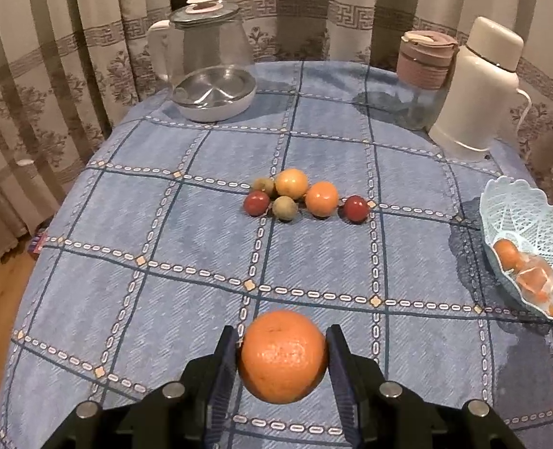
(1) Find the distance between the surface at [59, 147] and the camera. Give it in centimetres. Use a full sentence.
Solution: From the viewpoint of this photo, the surface at [59, 147] is 70.5 centimetres away.
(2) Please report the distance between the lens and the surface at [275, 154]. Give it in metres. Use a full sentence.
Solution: Looking through the camera, the surface at [275, 154] is about 0.405 metres away.
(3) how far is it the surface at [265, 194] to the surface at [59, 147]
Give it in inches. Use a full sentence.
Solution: The direct distance between the surface at [265, 194] and the surface at [59, 147] works out to 30.3 inches.
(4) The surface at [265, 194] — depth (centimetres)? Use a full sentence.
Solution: From where the picture was taken, the surface at [265, 194] is about 33.7 centimetres away.
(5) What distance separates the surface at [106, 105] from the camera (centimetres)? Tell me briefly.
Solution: The surface at [106, 105] sits 60.9 centimetres from the camera.
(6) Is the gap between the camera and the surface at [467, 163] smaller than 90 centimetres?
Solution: Yes
